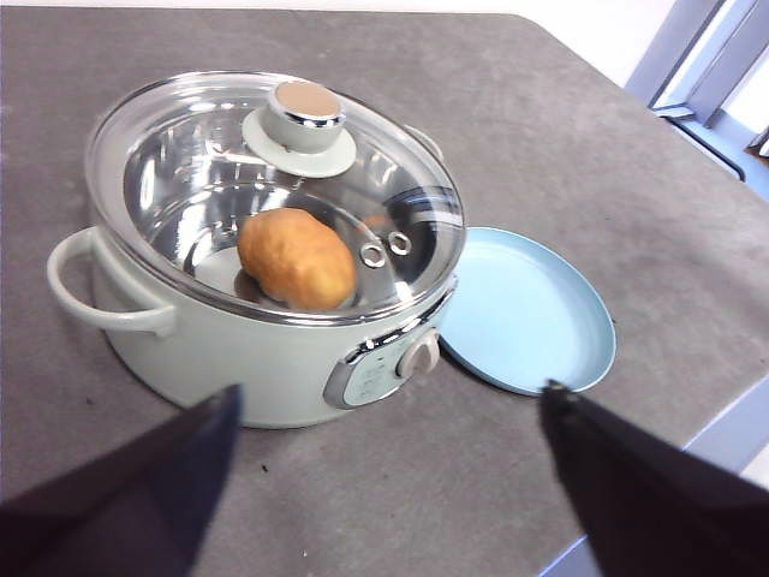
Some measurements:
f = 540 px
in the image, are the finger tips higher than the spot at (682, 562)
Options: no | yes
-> yes
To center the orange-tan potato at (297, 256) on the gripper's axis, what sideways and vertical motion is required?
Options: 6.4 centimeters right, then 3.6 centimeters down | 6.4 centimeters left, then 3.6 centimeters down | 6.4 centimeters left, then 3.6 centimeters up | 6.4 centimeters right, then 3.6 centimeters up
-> 6.4 centimeters left, then 3.6 centimeters down
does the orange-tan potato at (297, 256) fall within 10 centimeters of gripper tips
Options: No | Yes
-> No
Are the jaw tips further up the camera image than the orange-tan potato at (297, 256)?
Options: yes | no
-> no
